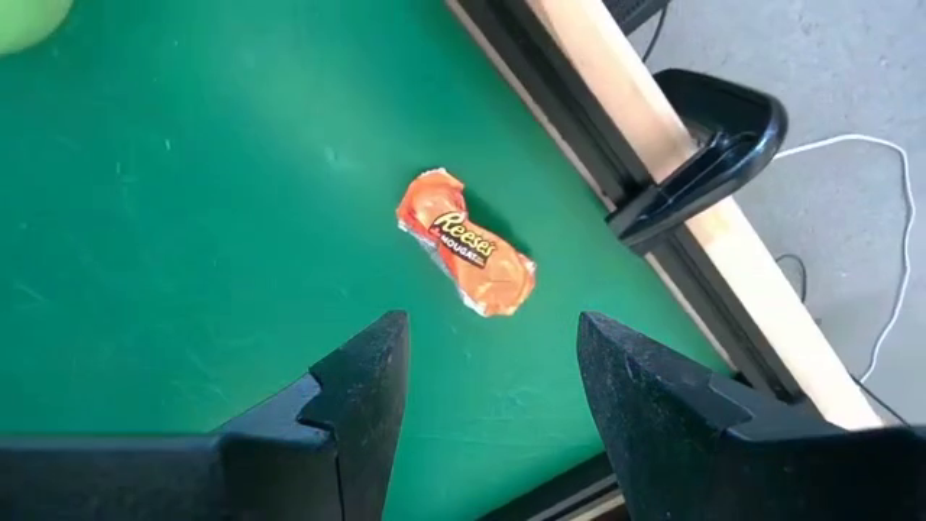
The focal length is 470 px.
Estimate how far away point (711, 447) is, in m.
0.060
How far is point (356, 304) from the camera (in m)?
0.252
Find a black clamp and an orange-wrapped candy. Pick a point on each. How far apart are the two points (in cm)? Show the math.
Black clamp: at (734, 117), depth ≈ 19.5 cm
Orange-wrapped candy: at (489, 269), depth ≈ 21.7 cm
Difference across the image ≈ 12.0 cm
Depth difference = 21.7 - 19.5 = 2.2 cm
Distance = √(difference across the image² + depth difference²) = √(12.0² + 2.2²) = 12.2 cm
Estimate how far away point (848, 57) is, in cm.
93.7
